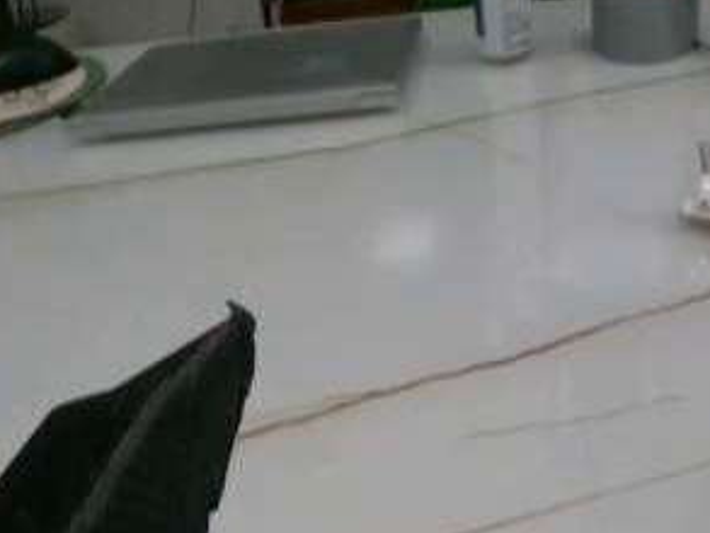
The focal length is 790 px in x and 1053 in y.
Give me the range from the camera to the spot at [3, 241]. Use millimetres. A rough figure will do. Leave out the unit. 653
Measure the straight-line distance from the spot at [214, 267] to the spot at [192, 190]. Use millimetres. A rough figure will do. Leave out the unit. 114
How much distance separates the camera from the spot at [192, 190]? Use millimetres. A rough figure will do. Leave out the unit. 656
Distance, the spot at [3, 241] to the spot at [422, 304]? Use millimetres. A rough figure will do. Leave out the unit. 353
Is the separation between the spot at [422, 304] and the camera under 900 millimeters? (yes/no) yes
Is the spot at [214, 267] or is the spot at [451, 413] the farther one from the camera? spot at [214, 267]
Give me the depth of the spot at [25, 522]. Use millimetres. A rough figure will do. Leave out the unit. 86
